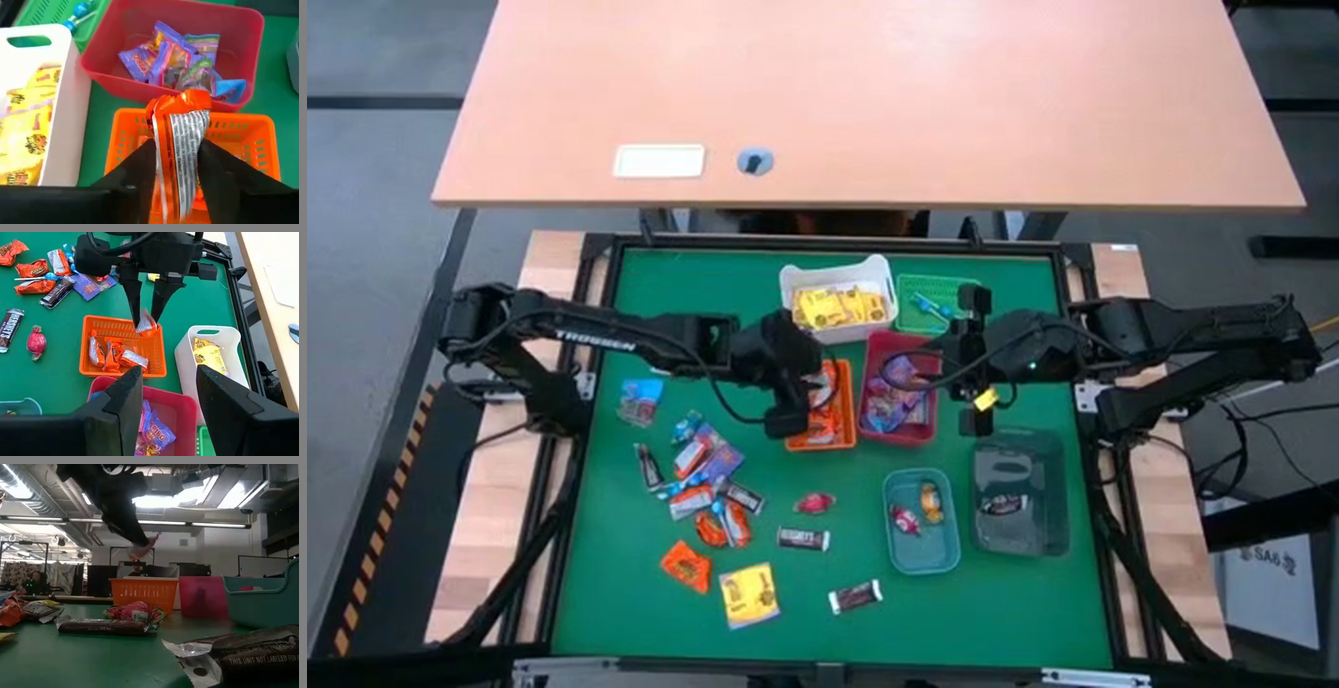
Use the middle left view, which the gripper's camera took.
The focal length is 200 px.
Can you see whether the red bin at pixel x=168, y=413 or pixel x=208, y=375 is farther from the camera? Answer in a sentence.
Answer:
Of the red bin at pixel x=168, y=413 and pixel x=208, y=375, the camera is farther from the red bin at pixel x=168, y=413.
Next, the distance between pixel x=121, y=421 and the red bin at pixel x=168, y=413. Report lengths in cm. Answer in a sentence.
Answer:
The distance separating pixel x=121, y=421 and the red bin at pixel x=168, y=413 is roughly 35.8cm.
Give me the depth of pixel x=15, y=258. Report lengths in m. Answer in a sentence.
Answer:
Looking through the camera, pixel x=15, y=258 is about 0.434m away.
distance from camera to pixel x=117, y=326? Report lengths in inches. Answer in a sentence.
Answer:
From where the picture was taken, pixel x=117, y=326 is about 15.7in away.
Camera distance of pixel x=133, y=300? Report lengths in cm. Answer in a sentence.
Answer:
The estimated depth of pixel x=133, y=300 from the camera is 27.3cm.
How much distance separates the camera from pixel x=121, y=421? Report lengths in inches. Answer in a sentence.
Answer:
In camera coordinates, pixel x=121, y=421 has a depth of 2.4in.
